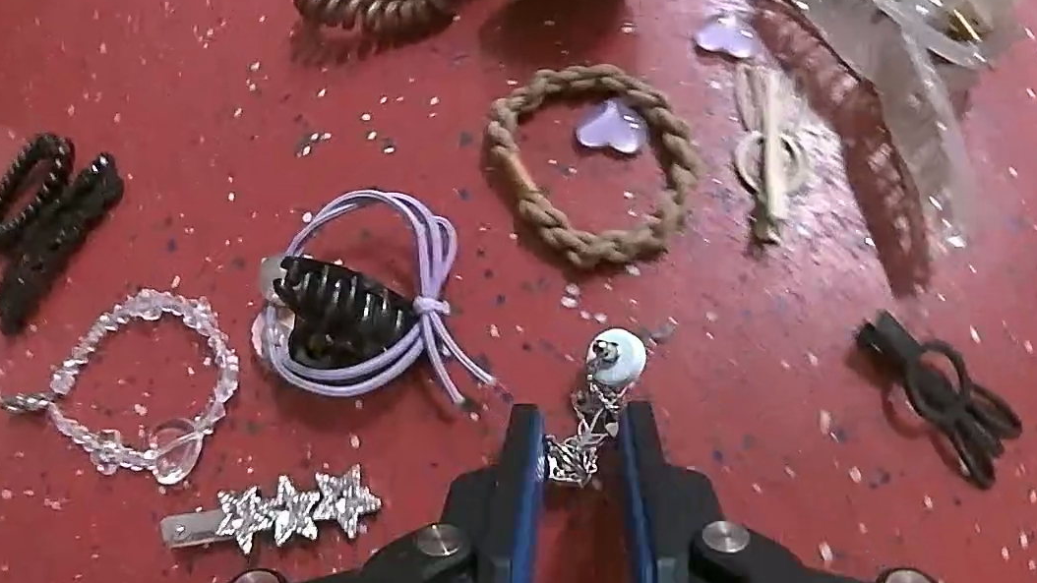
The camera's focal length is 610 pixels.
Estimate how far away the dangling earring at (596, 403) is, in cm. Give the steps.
True span ≈ 3.7 cm
Edge pixels: (562, 484), (628, 331)
Span in pixels = sqrt((628 - 562)^2 + (484 - 331)^2) = 167 px
Distance from the camera = focal length * true span / span in pixels = 610 * 3.7 / 167 = 13.5 cm
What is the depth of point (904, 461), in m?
0.124
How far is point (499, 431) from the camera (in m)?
0.135
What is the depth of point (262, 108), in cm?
17.4
